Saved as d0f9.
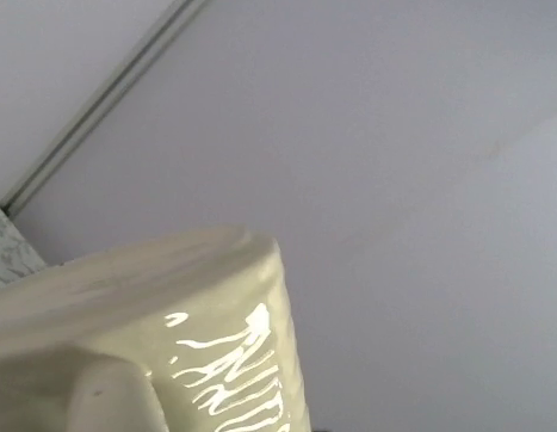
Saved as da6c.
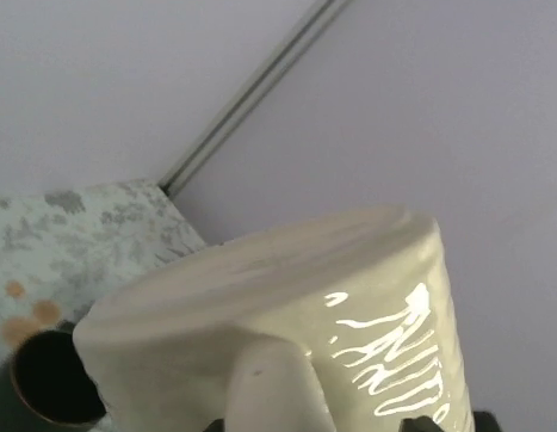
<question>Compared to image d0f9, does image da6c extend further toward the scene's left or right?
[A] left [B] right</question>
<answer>[A]</answer>
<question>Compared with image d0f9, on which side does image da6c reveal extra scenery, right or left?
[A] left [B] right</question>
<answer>[A]</answer>
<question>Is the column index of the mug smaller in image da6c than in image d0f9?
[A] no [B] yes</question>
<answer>[A]</answer>
